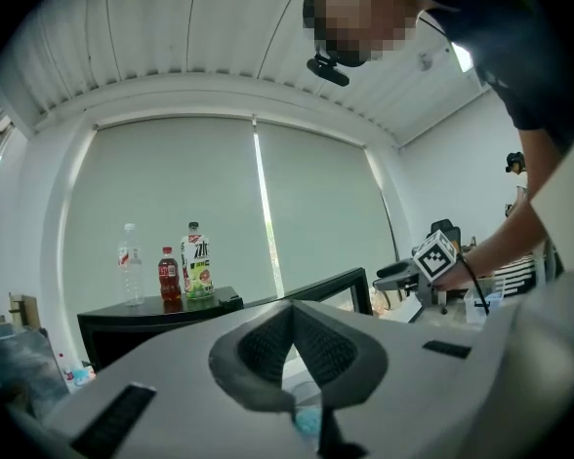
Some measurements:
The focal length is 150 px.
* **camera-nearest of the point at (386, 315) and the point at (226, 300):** the point at (226, 300)
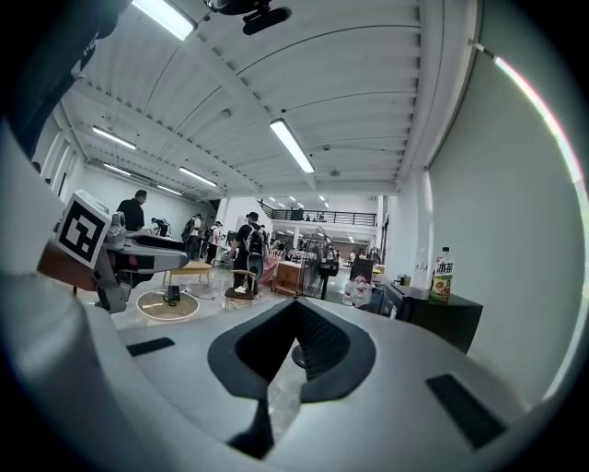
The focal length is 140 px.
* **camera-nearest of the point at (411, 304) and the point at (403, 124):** the point at (411, 304)
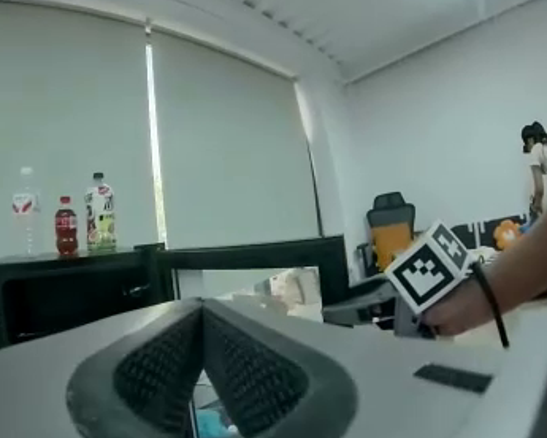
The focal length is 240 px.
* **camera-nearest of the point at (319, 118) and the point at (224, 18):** the point at (224, 18)
